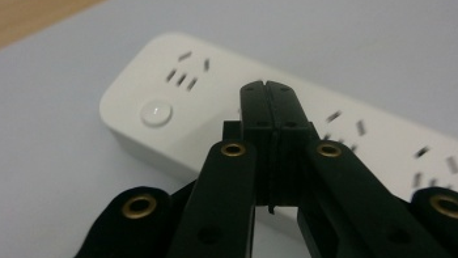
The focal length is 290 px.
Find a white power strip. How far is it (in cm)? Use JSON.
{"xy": [170, 100], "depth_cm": 14.2}
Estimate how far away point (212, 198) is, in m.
0.061
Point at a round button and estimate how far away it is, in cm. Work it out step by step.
Pixel: (155, 111)
Opposite edges: (140, 113), (170, 113)
Size in the image = 170 − 140 = 30 px
Actual size ≈ 1.5 cm
Distance = focal length × actual size / size in the image = 290 × 1.5 / 30 = 14.5 cm
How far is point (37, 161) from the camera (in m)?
0.159
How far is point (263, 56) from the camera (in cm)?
19.6
